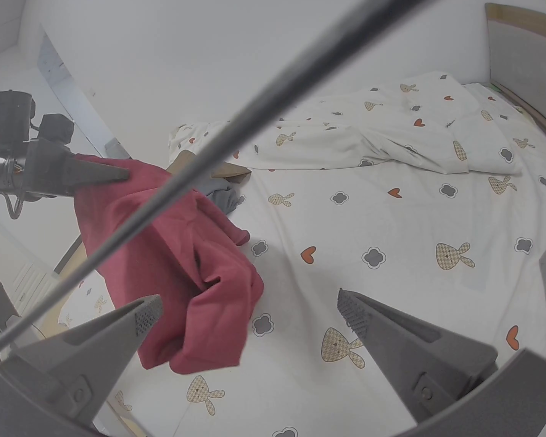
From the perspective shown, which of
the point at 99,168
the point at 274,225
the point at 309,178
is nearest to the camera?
the point at 99,168

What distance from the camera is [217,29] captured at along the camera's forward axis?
29.01 inches

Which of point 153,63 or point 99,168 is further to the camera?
point 153,63

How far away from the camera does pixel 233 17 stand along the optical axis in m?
0.679

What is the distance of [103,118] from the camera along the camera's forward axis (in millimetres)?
1454

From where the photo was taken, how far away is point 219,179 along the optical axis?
642 millimetres

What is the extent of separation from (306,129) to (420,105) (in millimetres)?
472

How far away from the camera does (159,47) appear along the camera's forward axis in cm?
84.2

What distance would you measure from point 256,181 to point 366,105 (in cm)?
53.5

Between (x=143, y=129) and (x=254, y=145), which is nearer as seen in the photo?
(x=254, y=145)

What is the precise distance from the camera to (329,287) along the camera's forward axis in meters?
0.382

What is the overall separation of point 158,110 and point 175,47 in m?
0.553

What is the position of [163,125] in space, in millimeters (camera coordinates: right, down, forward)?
(-892, -754, 1355)

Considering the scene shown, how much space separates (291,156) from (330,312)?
20.61 inches

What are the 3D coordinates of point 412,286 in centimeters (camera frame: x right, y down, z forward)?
(25.7, 12.7, 32.0)

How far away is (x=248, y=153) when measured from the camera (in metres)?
0.856

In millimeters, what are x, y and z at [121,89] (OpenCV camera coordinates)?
(-1240, -1059, 1141)

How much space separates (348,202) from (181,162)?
0.631 metres

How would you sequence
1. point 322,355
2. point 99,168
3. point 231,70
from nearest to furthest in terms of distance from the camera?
point 99,168
point 322,355
point 231,70

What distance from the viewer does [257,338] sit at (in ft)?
1.178

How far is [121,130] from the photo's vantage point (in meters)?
1.538

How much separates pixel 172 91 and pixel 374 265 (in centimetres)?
149.6

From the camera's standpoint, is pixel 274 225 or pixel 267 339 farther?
pixel 274 225
